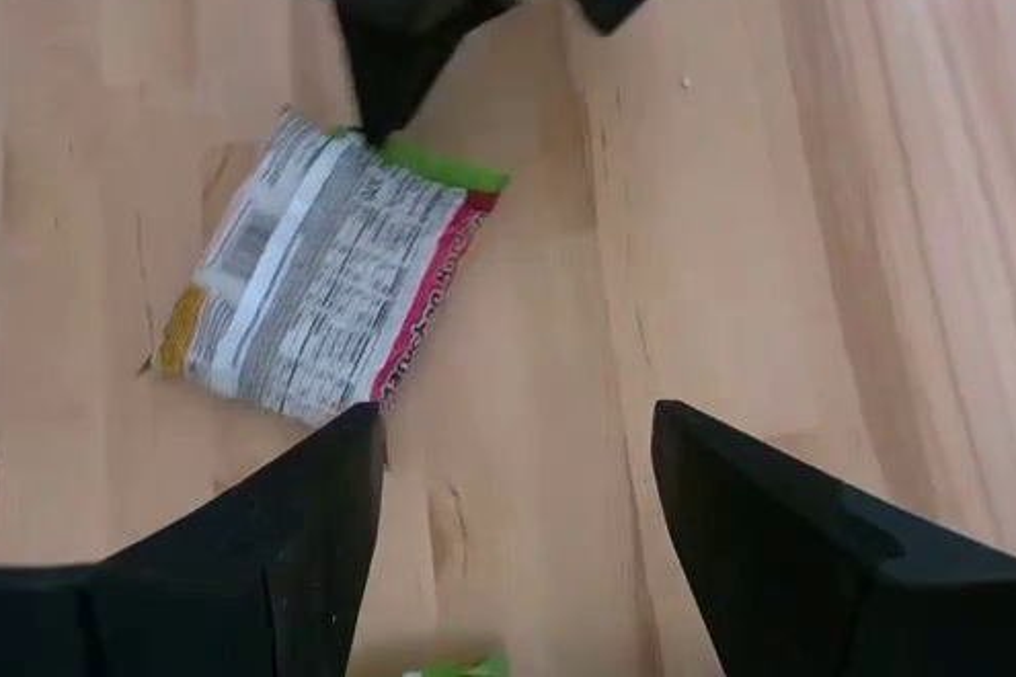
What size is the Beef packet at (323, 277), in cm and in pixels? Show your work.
Real size ≈ 13.6 cm
Edges: (257, 402), (394, 143)
Size in pixels = √((394 - 257)² + (402 - 143)²) = 293 px
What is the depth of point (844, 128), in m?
0.33
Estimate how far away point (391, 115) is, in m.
0.27
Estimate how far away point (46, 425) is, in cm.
28.9
